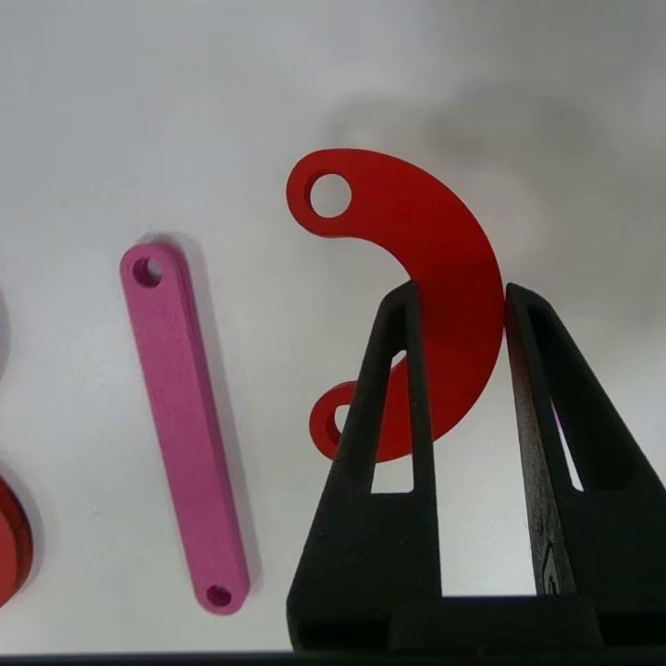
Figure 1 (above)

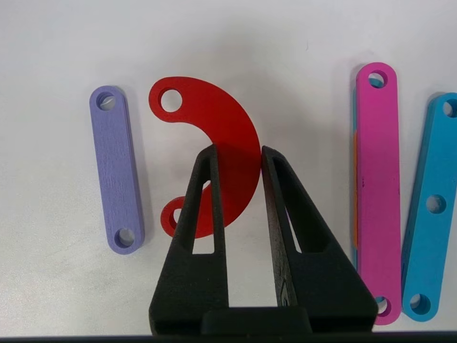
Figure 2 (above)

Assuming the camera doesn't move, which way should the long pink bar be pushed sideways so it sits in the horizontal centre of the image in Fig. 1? Right.
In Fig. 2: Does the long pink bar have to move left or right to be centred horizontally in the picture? Left.
